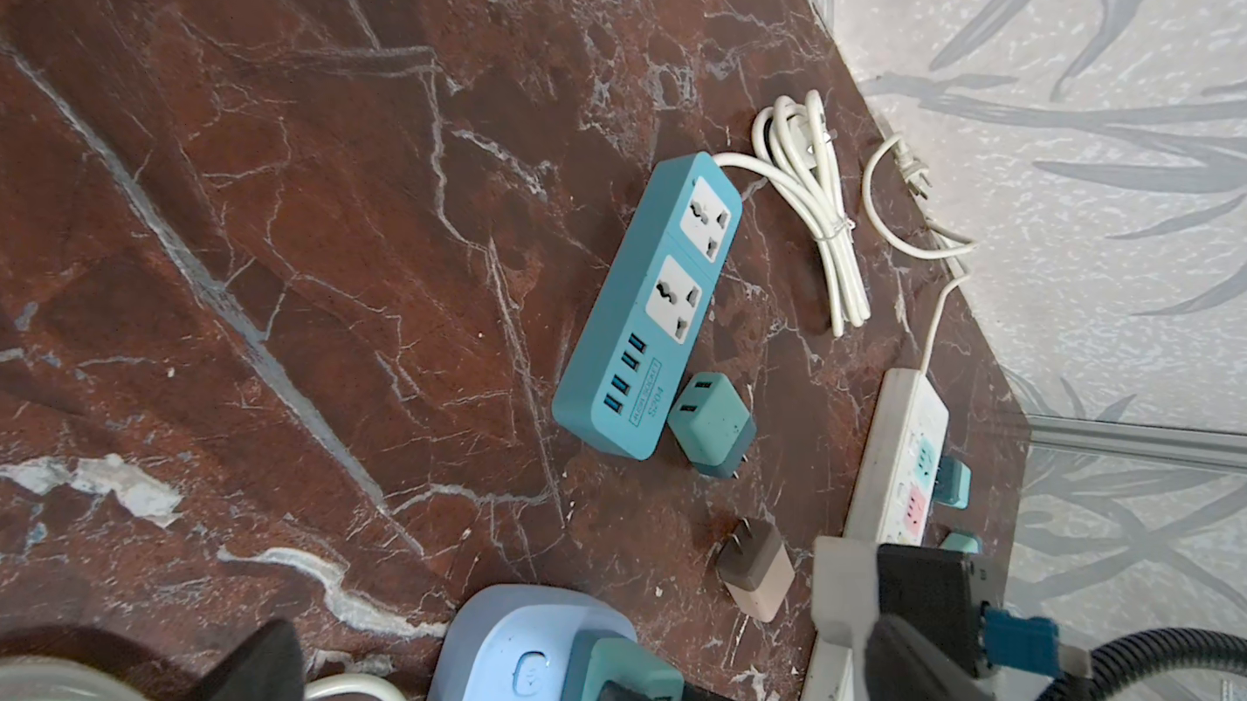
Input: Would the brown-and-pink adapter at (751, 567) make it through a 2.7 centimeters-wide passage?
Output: No.
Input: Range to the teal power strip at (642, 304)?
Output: Around 30 centimeters.
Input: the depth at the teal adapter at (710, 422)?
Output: Around 34 centimeters.
